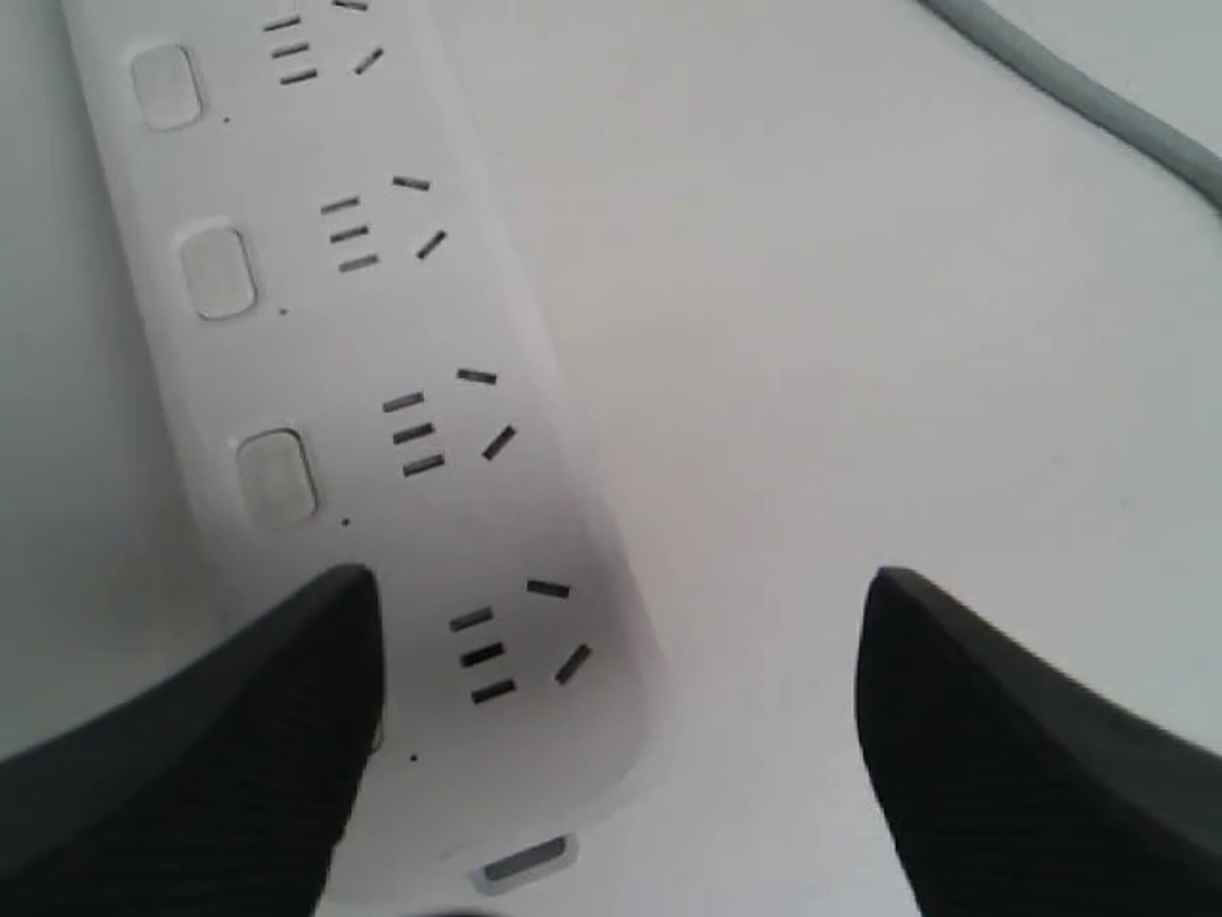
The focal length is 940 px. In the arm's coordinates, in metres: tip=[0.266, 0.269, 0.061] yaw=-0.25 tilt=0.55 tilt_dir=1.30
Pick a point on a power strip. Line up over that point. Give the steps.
Power strip: pixel (354, 358)
Going straight down, the gripper lands at: (607, 663)
Offset right in the image ~ -0.048 m
Offset up in the image ~ 0.055 m
Image right, in the arm's axes = (cos(yaw), sin(yaw)) = (cos(-0.25), sin(-0.25)) = (0.969, -0.247)
Image up, in the arm's axes = (-sin(yaw), cos(yaw)) = (0.247, 0.969)
Move = offset right * image right + offset up * image up = -0.048 * (0.969, -0.247) + 0.055 * (0.247, 0.969) = (-0.033, 0.065) m
Goal = tip + move = (0.266, 0.269) + (-0.033, 0.065) = (0.233, 0.334) m
Length of the move = sqrt((-0.033)**2 + 0.065**2) = 0.073 m
Already lined up (within 0.02 m)? 0.073 >= 0.02, so no
